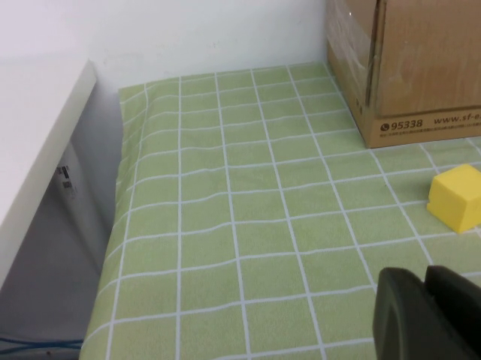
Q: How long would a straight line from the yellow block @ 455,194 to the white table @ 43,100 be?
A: 453 mm
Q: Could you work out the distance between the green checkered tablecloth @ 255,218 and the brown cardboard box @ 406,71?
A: 186 mm
